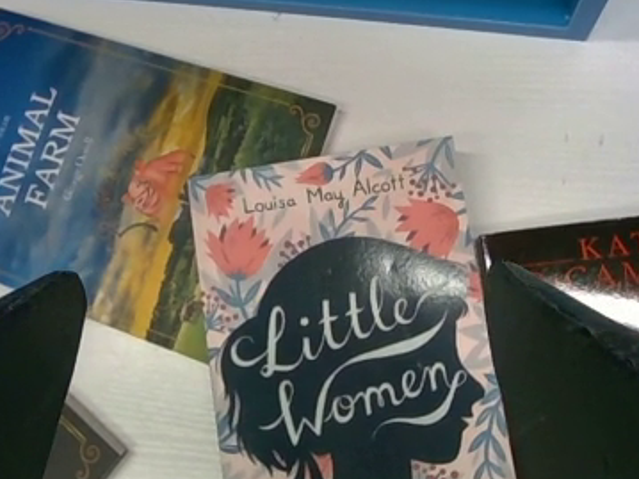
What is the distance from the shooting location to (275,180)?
12.98 inches

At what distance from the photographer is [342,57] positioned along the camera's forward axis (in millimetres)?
366

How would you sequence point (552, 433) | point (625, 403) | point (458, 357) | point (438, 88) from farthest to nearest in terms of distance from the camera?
point (438, 88), point (458, 357), point (552, 433), point (625, 403)

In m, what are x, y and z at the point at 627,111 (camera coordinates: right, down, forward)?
(0.150, -0.063, 0.341)

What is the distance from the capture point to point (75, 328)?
0.144 meters

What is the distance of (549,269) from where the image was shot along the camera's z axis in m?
0.326

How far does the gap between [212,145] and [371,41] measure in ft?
0.325

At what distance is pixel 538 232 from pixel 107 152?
8.75 inches

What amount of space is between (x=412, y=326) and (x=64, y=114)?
21.7cm

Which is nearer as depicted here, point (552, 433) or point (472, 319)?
point (552, 433)

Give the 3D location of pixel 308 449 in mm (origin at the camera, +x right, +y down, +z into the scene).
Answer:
(-5, 92, 317)

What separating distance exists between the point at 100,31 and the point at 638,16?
0.940 ft

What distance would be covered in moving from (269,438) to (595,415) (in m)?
0.243

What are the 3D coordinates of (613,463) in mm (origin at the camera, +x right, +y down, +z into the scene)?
(36, 27, 88)

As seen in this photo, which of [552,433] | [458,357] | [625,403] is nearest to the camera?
[625,403]

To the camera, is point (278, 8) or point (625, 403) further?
point (278, 8)

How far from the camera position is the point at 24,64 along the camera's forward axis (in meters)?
0.383

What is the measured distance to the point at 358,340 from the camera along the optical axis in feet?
1.049

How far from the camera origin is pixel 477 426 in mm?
312

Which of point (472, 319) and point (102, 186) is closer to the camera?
point (472, 319)

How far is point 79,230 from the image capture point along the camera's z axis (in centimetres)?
36.7

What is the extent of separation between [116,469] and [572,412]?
0.298 metres

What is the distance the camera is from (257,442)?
0.319 m
